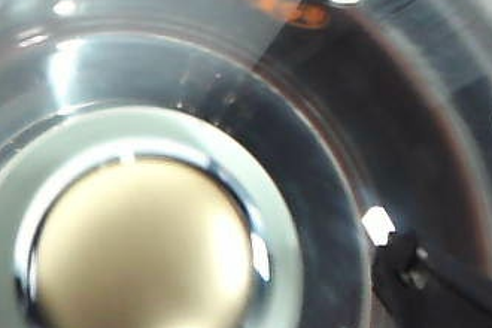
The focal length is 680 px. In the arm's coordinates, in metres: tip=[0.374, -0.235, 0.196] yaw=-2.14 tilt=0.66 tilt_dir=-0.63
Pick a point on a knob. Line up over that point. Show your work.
Knob: at (139, 267)
Where the gripper would land: (152, 256)
Gap right in the picture ≈ -0.003 m
Gap up in the picture ≈ -0.003 m
Picture right, in the arm's axes = (cos(yaw), sin(yaw)) = (cos(-2.14), sin(-2.14)) = (-0.539, -0.842)
Picture up, in the arm's axes = (-sin(yaw), cos(yaw)) = (0.842, -0.539)
Move = gap right * picture right + gap up * picture up = -0.003 * (-0.539, -0.842) + (-0.003) * (0.842, -0.539) = (-0.001, 0.004) m
Goal = tip + move = (0.374, -0.235) + (-0.001, 0.004) = (0.373, -0.231) m
Length of the move = sqrt((-0.001)^2 + 0.004^2) = 0.004 m
Lined up already (within 0.02 m)? 0.004 < 0.02, so yes
